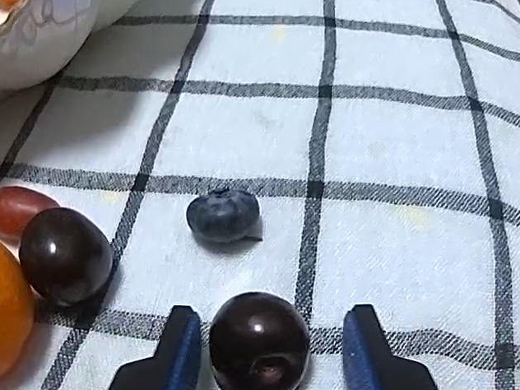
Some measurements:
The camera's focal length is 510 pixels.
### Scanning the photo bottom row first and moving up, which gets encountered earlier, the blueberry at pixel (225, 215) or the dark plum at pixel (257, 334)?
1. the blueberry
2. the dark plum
2

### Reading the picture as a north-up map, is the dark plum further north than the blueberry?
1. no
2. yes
1

